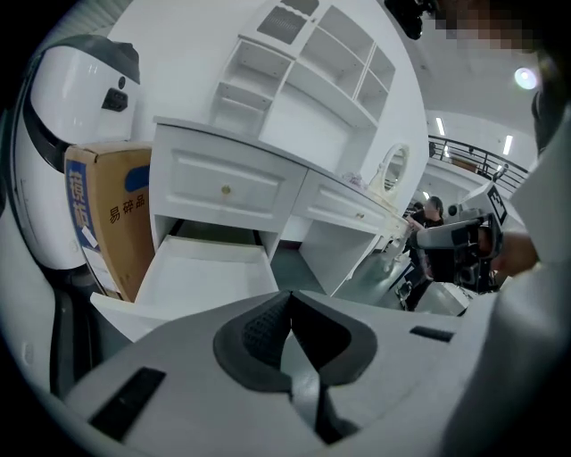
Point 360,238 further away than point 383,282?
No.

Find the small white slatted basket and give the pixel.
Not in the image.

